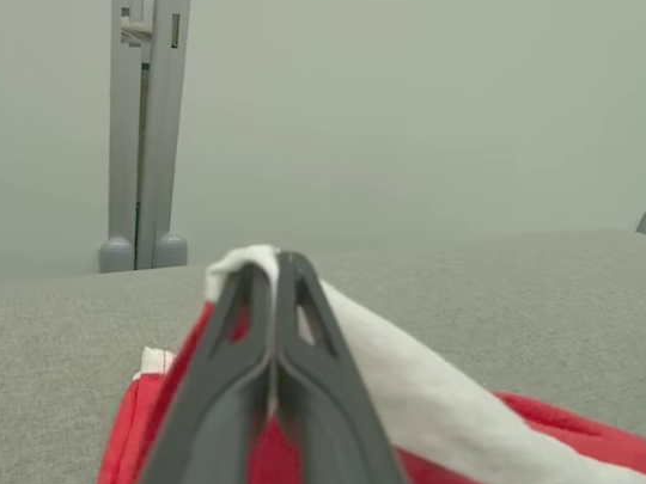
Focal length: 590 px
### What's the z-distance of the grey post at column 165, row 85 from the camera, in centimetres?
62.1 centimetres

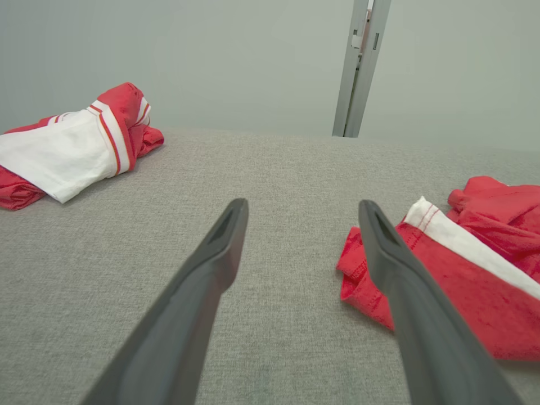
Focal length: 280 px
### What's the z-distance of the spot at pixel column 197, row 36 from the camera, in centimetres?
61.4 centimetres

